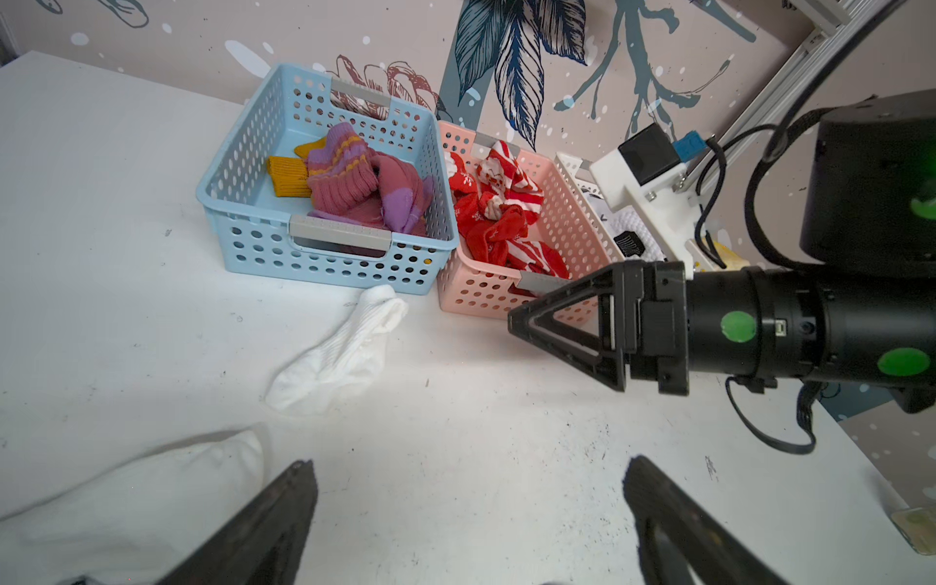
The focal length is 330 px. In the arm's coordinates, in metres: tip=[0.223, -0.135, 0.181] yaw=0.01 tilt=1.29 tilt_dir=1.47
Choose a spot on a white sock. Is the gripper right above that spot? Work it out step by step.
White sock: at (342, 364)
Going straight down, the gripper lands at: (365, 565)
Error right in the image ≈ -0.047 m
Error up in the image ≈ 0.115 m
Image right, in the arm's axes = (cos(yaw), sin(yaw)) = (cos(0.01), sin(0.01)) = (1.000, 0.010)
Image up, in the arm's axes = (-sin(yaw), cos(yaw)) = (-0.010, 1.000)
Move = error right · image right + error up · image up = -0.047 · (1.000, 0.010) + 0.115 · (-0.010, 1.000) = (-0.048, 0.115) m
Target = tip + move = (0.223, -0.135) + (-0.048, 0.115) = (0.175, -0.020) m
Distance to move = √((-0.048)² + 0.115²) = 0.125 m
Lined up (within 0.02 m)? 0.125 ≥ 0.02, so no
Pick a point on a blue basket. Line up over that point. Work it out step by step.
Blue basket: at (274, 242)
Going straight down, the gripper lands at: (365, 565)
Error right in the image ≈ -0.126 m
Error up in the image ≈ 0.190 m
Image right, in the arm's axes = (cos(yaw), sin(yaw)) = (cos(0.01), sin(0.01)) = (1.000, 0.010)
Image up, in the arm's axes = (-sin(yaw), cos(yaw)) = (-0.010, 1.000)
Move = error right · image right + error up · image up = -0.126 · (1.000, 0.010) + 0.190 · (-0.010, 1.000) = (-0.128, 0.189) m
Target = tip + move = (0.223, -0.135) + (-0.128, 0.189) = (0.095, 0.054) m
Distance to move = √((-0.128)² + 0.189²) = 0.228 m
Lined up before moving (within 0.02 m)? 0.228 ≥ 0.02, so no
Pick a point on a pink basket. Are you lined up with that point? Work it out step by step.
Pink basket: at (476, 283)
Going straight down, the gripper lands at: (365, 565)
Error right in the image ≈ 0.056 m
Error up in the image ≈ 0.206 m
Image right, in the arm's axes = (cos(yaw), sin(yaw)) = (cos(0.01), sin(0.01)) = (1.000, 0.010)
Image up, in the arm's axes = (-sin(yaw), cos(yaw)) = (-0.010, 1.000)
Move = error right · image right + error up · image up = 0.056 · (1.000, 0.010) + 0.206 · (-0.010, 1.000) = (0.054, 0.207) m
Target = tip + move = (0.223, -0.135) + (0.054, 0.207) = (0.277, 0.072) m
Distance to move = √(0.054² + 0.207²) = 0.214 m
Lined up (within 0.02 m)? 0.214 ≥ 0.02, so no
